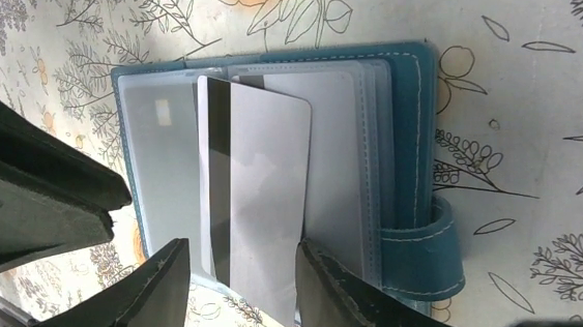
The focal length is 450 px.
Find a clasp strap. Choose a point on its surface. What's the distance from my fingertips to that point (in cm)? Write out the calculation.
Where the fingertips would meet: at (242, 247), depth ≈ 14.9 cm
Clasp strap: at (423, 250), depth ≈ 11.7 cm
Ahead = object depth − fingertip depth = 11.7 − 14.9 = -3.2 cm
Right of the fingertips ≈ 4.8 cm
Down from the fingertips ≈ -0.3 cm
Distance = √(ahead² + right² + down²) = √((-3.2)² + 4.8² + (-0.3)²) = 5.8 cm
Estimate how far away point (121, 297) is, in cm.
9.3
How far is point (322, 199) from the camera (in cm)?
13.6
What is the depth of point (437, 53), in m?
0.115
